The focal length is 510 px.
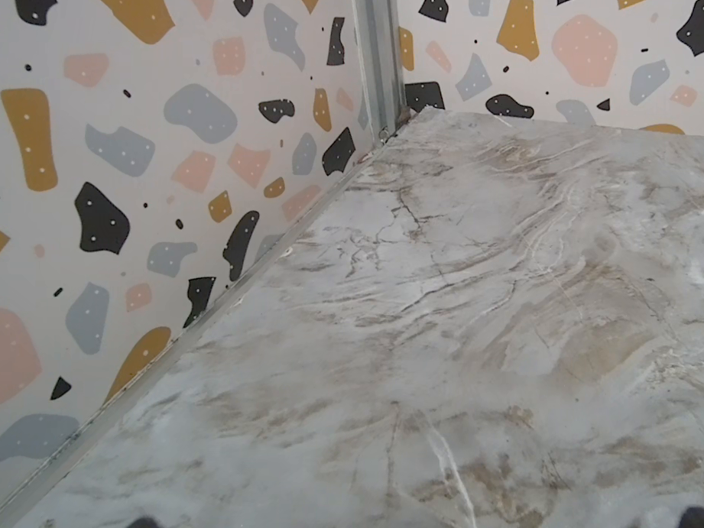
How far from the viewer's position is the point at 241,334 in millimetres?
314

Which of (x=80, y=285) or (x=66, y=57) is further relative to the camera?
(x=80, y=285)

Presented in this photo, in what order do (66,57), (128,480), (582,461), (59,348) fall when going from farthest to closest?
(59,348), (66,57), (128,480), (582,461)

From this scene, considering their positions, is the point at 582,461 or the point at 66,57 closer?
the point at 582,461

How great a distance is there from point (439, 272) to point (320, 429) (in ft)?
0.405

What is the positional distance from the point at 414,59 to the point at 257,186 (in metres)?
0.223

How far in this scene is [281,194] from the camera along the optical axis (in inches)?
18.39

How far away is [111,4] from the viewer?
1.039ft

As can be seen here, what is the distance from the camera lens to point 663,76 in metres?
0.417

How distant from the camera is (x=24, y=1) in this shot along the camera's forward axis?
0.924 ft

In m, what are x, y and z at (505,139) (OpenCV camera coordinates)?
(0.142, -0.106, 0.453)

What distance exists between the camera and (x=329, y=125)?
1.664 ft

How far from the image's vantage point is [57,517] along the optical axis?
24.5 cm

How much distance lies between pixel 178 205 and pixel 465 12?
313 millimetres

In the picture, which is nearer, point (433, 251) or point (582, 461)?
point (582, 461)

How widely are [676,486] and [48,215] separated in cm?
33.9

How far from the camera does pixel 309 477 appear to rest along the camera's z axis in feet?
0.769

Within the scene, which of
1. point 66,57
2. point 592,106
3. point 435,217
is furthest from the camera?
point 592,106

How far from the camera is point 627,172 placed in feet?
1.243

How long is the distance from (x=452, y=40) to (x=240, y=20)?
0.217m

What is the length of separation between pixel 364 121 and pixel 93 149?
298mm

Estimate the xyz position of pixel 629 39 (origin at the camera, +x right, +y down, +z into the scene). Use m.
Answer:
(0.243, -0.183, 0.417)

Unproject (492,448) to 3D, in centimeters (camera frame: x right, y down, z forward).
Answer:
(6.4, 7.8, 22.5)
